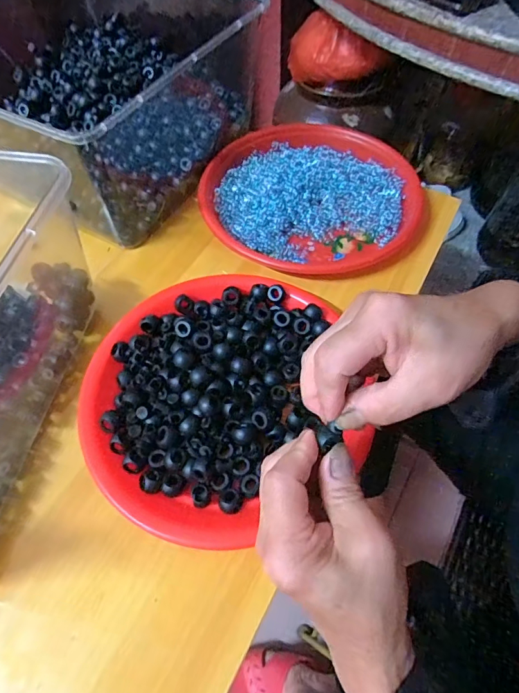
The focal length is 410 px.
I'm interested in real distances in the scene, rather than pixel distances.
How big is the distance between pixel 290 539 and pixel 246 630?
5.06 inches

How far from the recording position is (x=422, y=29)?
571 millimetres

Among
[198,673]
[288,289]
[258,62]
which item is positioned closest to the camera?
[198,673]

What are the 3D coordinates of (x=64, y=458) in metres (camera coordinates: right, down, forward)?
(-0.158, 0.090, 0.335)

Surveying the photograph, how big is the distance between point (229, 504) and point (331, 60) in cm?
90.5

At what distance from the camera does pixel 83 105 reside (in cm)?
45.2

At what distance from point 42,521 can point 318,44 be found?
97.8cm

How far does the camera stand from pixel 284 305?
390 millimetres

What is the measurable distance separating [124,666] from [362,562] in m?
0.183

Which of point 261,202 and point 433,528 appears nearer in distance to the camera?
point 261,202

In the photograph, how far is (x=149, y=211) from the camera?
0.441 meters

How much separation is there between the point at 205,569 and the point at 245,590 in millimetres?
32

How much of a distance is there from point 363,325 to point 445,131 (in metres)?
1.084

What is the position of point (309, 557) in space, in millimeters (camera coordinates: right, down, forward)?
(24, 100, 196)

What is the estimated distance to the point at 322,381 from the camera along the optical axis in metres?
0.219

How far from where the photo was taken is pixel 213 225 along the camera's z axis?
432 millimetres

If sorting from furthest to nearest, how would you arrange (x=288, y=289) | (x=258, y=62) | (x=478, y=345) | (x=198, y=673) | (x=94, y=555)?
(x=258, y=62)
(x=288, y=289)
(x=94, y=555)
(x=198, y=673)
(x=478, y=345)

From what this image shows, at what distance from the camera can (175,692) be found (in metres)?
0.258

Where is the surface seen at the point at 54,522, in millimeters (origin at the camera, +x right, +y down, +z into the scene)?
(-153, 132, 310)

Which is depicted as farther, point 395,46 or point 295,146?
point 395,46

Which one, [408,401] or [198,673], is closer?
[408,401]

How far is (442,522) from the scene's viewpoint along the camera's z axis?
2.114 feet

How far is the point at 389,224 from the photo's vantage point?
45.5cm
